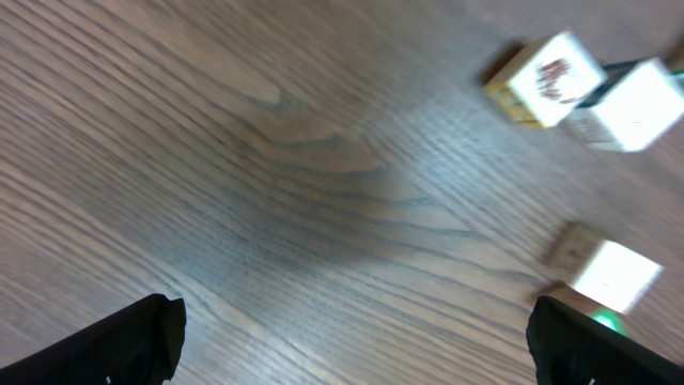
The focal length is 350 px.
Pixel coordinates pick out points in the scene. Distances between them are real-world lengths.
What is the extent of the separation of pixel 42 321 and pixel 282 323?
0.496 feet

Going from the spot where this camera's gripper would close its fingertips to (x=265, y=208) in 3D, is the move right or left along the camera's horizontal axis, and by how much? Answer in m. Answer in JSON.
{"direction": "left", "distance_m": 0.044}

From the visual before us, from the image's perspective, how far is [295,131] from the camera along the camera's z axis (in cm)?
19.1

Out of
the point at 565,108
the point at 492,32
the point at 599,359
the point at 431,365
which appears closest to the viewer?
the point at 599,359

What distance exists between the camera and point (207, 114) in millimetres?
189

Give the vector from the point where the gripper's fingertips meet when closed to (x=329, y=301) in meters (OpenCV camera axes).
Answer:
(-0.008, 0.031, 0.116)

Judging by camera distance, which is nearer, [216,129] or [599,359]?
[599,359]

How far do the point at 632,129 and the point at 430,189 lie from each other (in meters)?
0.097

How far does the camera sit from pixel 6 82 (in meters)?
0.186

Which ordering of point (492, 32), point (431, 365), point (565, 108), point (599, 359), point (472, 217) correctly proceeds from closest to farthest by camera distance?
point (599, 359)
point (565, 108)
point (492, 32)
point (472, 217)
point (431, 365)

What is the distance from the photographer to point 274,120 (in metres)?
0.189

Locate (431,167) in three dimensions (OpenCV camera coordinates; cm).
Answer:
(4.9, -1.5, 19.4)

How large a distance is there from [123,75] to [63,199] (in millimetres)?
81

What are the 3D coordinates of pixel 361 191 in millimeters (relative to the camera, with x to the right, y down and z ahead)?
(10, -1, 197)

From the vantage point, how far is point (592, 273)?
0.174m

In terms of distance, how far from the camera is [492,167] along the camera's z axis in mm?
194

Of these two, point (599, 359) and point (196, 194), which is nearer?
point (599, 359)

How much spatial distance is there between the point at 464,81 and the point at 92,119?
20.4cm

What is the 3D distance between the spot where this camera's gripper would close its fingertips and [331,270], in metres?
0.113

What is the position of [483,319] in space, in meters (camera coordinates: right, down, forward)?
(0.086, 0.077, 0.213)

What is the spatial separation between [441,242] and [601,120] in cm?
9.8

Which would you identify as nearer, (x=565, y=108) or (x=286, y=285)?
(x=565, y=108)

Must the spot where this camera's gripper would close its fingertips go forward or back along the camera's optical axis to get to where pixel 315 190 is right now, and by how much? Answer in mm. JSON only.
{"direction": "forward", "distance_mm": 102}

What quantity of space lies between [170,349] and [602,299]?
19.8 centimetres

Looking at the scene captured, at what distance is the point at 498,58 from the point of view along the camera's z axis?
7.18 inches

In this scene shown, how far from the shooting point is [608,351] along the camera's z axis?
0.216 ft

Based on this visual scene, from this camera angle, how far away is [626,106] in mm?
156
